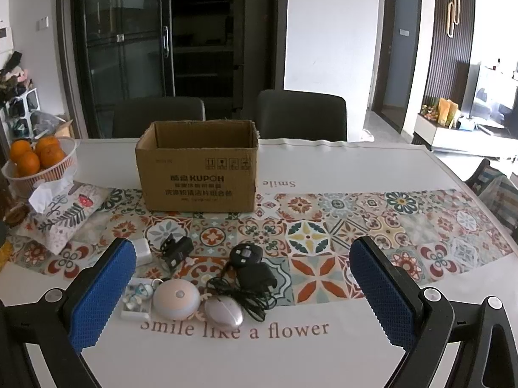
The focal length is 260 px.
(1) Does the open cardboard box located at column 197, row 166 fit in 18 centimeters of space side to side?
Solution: No
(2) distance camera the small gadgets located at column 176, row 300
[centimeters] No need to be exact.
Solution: The small gadgets located at column 176, row 300 sits about 33 centimeters away.
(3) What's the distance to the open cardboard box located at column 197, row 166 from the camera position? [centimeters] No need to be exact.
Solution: 48 centimeters, roughly.
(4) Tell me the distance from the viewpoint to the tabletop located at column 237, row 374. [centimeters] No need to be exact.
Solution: It's roughly 26 centimeters from the lens.
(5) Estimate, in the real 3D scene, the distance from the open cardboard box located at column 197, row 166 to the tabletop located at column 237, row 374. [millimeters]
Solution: Roughly 357 millimeters in a straight line.
